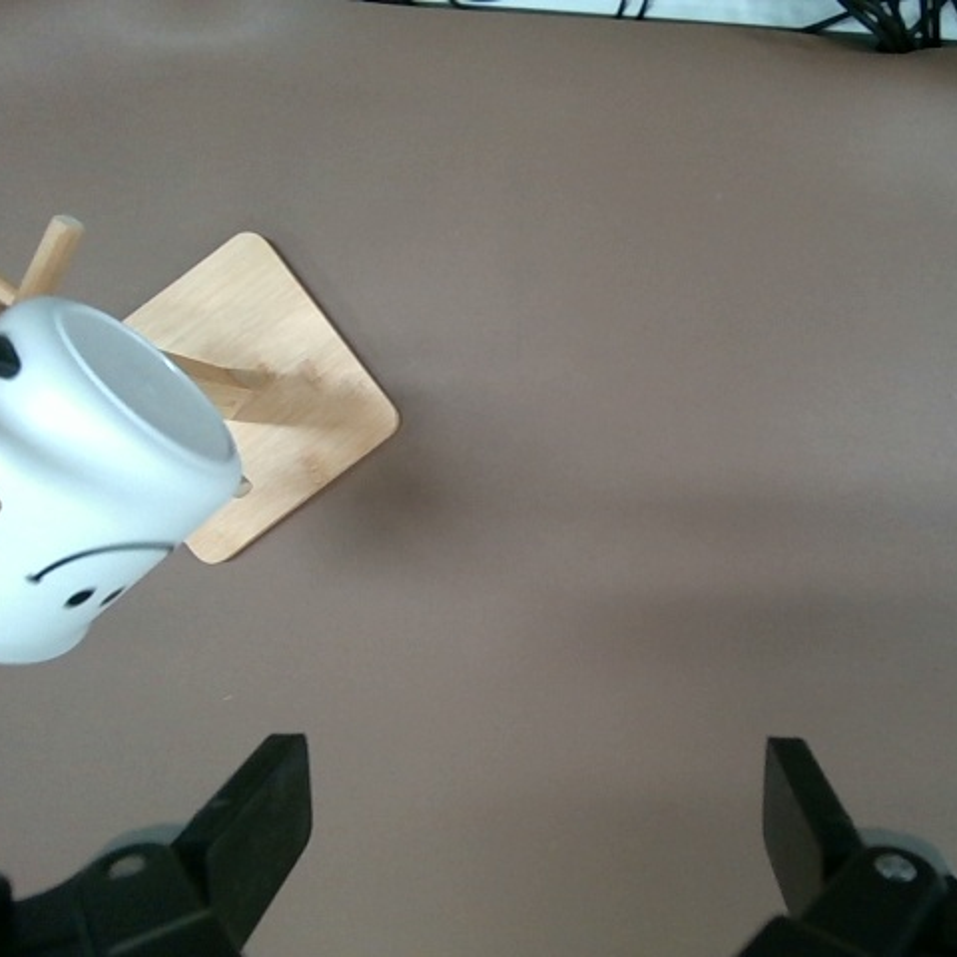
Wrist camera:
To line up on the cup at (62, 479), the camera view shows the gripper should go up.
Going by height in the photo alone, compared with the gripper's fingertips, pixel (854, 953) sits lower.
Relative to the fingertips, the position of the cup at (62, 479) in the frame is higher.
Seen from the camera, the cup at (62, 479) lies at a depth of 215 mm.
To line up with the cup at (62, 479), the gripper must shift left.
